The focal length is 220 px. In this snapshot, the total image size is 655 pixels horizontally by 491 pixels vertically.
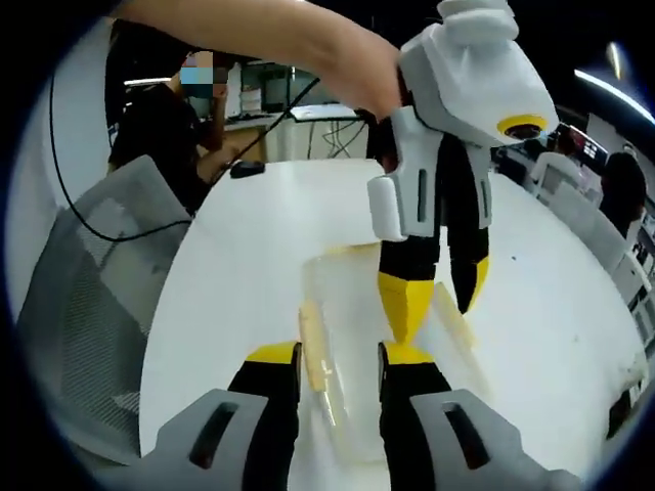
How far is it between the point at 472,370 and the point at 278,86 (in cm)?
539.3

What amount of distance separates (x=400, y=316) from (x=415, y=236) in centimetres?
4.4

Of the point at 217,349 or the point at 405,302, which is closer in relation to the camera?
the point at 405,302

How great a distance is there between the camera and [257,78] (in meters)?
3.33

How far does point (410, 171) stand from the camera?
0.09 m

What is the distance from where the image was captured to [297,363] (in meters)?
0.09

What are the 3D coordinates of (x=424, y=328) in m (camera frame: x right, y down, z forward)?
(0.095, 0.088, 0.212)

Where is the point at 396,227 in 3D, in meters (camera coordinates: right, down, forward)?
(0.028, -0.010, 0.098)

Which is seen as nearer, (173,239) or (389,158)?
(389,158)

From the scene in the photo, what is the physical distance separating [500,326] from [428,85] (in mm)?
280

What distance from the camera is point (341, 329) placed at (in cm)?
21.1

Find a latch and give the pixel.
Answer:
(312, 353)

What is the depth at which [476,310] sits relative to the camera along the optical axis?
0.23 metres

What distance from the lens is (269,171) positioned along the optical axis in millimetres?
541

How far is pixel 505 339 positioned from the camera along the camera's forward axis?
0.630 feet

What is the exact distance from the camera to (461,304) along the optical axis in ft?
0.47

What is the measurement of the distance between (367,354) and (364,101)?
0.21 metres
